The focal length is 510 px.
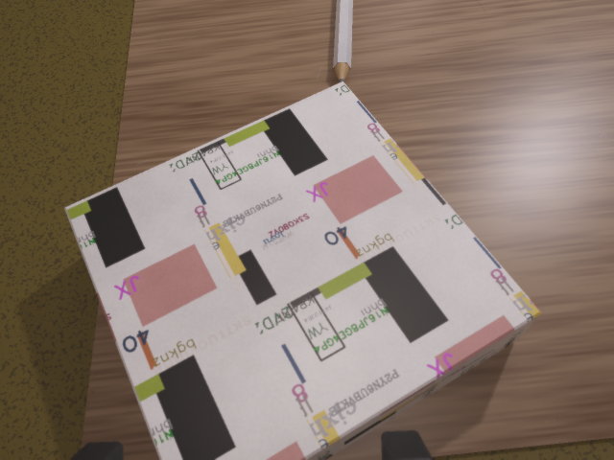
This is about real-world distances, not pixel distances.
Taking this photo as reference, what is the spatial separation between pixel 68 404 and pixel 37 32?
0.23 meters

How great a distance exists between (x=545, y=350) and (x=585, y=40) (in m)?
0.18

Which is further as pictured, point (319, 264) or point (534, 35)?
point (534, 35)

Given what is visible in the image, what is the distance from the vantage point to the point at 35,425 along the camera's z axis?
195 millimetres

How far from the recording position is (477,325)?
172mm

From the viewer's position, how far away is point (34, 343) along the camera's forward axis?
212 millimetres

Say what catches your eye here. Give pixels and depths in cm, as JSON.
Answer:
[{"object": "pencil", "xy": [342, 38], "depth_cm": 27.9}, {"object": "box", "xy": [291, 286], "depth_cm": 18.3}]

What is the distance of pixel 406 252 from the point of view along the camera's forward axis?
0.613 feet

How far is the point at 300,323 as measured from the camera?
176 millimetres

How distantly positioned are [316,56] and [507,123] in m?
0.11

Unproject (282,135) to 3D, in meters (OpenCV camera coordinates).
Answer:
(-0.010, -0.040, 0.218)

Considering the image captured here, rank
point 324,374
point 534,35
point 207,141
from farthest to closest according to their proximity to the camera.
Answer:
point 534,35 > point 207,141 > point 324,374

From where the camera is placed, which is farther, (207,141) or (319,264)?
(207,141)

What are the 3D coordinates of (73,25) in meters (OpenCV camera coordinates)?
(-0.142, -0.125, 0.313)

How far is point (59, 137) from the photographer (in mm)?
268

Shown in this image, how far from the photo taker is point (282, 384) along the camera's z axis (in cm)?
16.5

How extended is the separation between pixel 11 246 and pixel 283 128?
0.14 meters

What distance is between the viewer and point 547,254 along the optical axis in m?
0.22
